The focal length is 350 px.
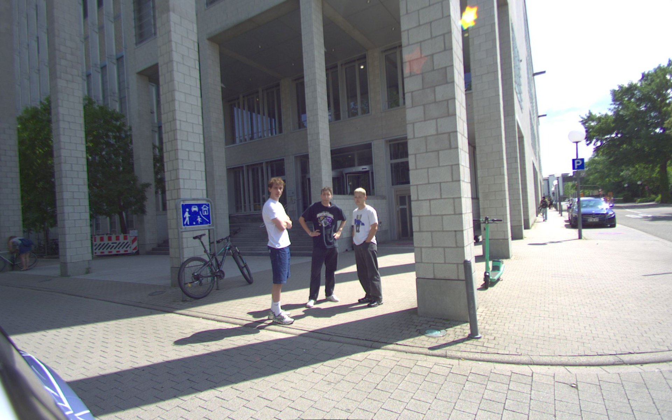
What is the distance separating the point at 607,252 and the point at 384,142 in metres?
9.59

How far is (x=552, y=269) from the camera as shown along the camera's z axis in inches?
281

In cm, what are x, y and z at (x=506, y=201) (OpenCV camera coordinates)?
(444, -19, 883)

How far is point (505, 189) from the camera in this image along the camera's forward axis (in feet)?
28.9

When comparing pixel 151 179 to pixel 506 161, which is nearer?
pixel 506 161

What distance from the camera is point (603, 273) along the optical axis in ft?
21.4

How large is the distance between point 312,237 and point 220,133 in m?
11.2

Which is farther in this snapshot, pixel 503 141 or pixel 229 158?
pixel 229 158

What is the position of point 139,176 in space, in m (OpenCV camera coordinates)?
(-9.62, -1.59, 17.57)

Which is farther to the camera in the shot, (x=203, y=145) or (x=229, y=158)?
(x=229, y=158)

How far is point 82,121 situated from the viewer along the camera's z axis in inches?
415

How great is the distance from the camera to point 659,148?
145 feet

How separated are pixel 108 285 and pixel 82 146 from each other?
4.85m

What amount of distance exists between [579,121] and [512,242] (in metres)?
53.9

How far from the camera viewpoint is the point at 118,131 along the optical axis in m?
19.8

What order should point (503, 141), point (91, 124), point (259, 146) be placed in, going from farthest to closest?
1. point (259, 146)
2. point (91, 124)
3. point (503, 141)

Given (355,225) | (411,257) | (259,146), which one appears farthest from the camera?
(259,146)

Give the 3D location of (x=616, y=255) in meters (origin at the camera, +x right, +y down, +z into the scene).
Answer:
(6.99, 1.11, 8.55)

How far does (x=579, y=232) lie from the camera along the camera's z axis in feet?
48.7

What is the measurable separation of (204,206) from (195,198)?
0.87 metres

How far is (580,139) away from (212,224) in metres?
62.2

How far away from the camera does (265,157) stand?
20.2m

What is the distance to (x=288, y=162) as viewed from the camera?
19.3 meters
